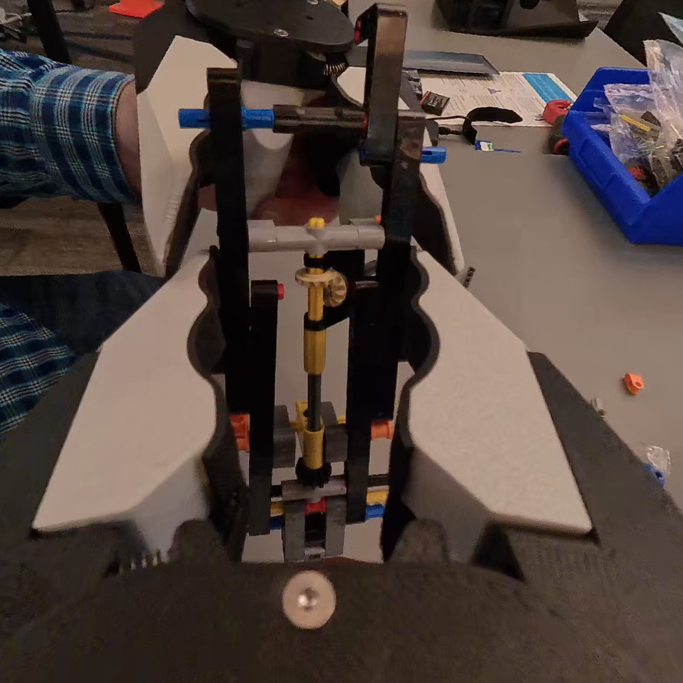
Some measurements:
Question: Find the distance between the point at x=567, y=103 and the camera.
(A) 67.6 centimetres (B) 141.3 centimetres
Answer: (A) 67.6 centimetres

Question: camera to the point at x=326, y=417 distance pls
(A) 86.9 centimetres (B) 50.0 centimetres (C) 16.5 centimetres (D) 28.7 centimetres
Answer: (C) 16.5 centimetres

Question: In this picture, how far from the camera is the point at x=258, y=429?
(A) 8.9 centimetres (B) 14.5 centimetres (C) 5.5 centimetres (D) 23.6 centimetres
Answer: (B) 14.5 centimetres

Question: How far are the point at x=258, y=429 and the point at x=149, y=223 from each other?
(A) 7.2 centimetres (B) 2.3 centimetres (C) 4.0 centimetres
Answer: (A) 7.2 centimetres

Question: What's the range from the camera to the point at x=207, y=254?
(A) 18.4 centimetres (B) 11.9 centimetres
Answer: (B) 11.9 centimetres

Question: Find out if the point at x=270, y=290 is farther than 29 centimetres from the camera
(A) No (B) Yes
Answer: (A) No

